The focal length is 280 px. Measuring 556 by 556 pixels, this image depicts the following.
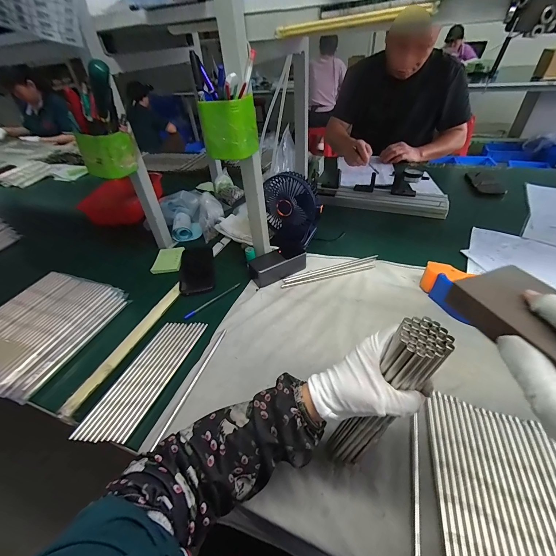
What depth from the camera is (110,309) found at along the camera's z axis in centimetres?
59.7

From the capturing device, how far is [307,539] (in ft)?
1.014

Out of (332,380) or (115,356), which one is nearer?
(332,380)

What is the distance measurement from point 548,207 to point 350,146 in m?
0.645

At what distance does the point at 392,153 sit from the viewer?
113.7 centimetres

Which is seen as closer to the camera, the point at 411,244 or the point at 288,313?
the point at 288,313

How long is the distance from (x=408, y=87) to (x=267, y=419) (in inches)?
56.82

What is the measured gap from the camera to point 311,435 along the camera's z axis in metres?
0.284

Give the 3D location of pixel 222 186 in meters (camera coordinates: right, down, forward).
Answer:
(-0.198, -0.326, 0.990)

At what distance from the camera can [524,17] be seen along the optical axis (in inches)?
12.14

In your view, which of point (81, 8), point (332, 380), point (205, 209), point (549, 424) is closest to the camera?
point (549, 424)

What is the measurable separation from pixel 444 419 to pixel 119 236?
120.9 cm

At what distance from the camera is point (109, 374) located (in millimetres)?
501

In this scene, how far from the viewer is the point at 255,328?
0.540 metres

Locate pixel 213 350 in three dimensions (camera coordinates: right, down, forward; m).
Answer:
(-0.118, 0.134, 0.511)

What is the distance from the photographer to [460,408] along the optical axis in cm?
40.2

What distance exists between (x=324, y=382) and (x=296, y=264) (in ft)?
1.326

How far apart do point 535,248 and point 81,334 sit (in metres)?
1.038

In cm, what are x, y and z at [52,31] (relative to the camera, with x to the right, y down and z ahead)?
(-38.5, -42.1, 47.6)

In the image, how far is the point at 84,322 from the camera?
0.562 meters

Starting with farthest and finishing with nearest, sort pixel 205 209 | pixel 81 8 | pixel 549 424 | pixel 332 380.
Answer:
1. pixel 205 209
2. pixel 81 8
3. pixel 332 380
4. pixel 549 424

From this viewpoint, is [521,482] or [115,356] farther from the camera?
[115,356]

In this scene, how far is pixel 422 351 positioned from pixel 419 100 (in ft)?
4.452
